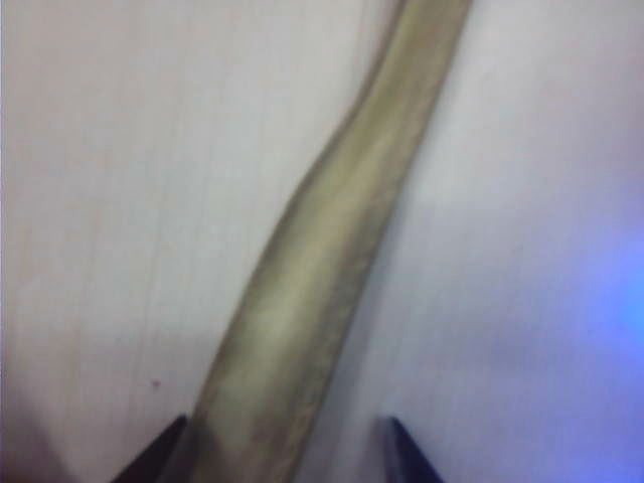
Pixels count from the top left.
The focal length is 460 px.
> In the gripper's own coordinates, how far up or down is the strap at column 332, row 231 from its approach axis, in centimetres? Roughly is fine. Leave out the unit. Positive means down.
-3
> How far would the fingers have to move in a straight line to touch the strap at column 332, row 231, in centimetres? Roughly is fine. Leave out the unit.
4
